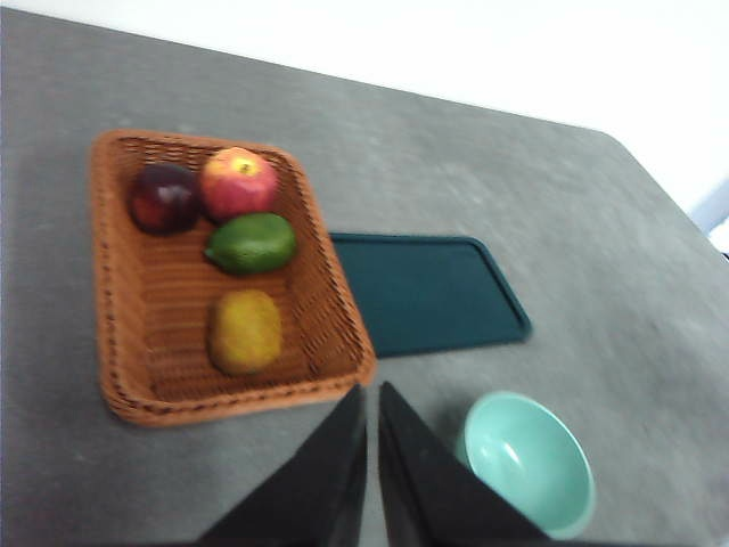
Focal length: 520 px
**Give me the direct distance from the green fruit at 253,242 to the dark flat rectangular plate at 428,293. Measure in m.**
Roughly 0.222 m in a straight line.

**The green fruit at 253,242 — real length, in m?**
Roughly 0.079 m.

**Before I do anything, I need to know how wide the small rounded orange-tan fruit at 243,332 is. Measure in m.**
Looks like 0.056 m.

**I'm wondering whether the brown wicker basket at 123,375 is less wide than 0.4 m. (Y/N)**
Y

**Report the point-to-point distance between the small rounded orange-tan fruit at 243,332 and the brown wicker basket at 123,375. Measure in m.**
Estimated: 0.090 m.

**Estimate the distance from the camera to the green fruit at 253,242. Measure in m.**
The depth is 0.457 m.

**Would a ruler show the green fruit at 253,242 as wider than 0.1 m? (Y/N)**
N

